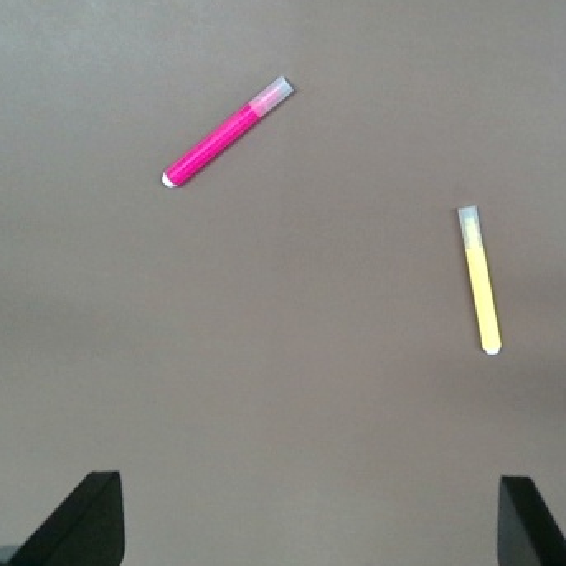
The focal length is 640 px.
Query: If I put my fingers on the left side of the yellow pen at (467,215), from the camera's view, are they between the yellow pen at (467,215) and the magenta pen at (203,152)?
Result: yes
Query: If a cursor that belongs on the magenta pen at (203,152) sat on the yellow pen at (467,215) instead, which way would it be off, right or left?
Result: right
